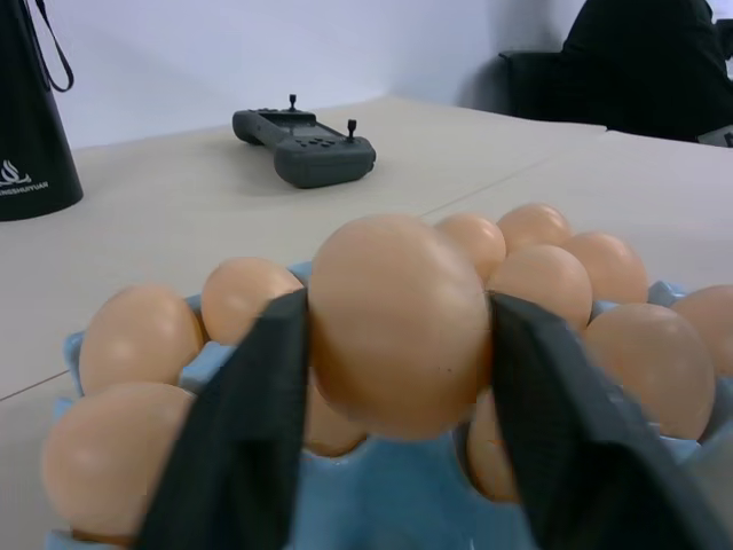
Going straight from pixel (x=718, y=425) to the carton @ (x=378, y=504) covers 11 centimetres.
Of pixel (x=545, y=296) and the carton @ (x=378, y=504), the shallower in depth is the carton @ (x=378, y=504).
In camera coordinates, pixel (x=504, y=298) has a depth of 9 centimetres.
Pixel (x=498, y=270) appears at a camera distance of 20 centimetres.
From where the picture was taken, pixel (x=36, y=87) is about 34 centimetres away.
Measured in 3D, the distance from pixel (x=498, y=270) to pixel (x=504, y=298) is 11 centimetres.
